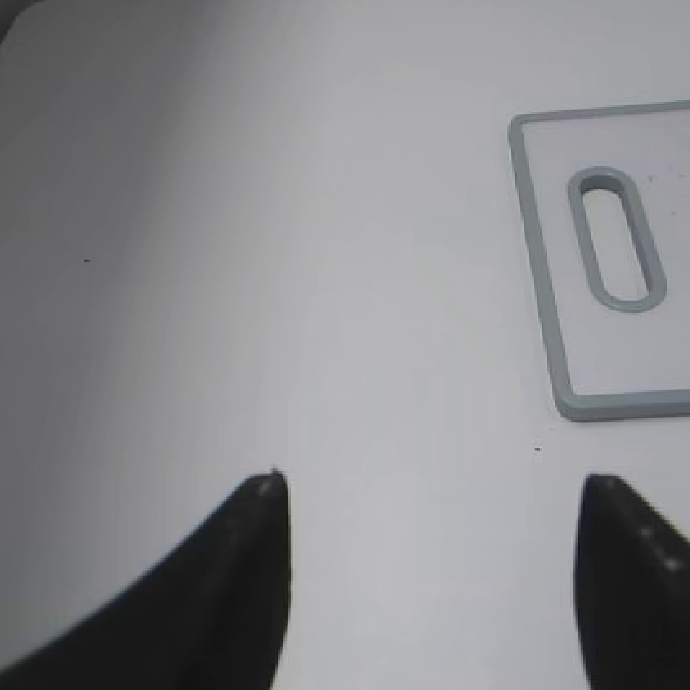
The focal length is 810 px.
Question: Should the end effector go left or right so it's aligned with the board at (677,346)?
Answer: right

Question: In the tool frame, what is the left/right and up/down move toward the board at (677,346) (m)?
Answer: 0.124 right / 0.078 down

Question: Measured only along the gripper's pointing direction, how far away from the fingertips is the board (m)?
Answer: 0.268

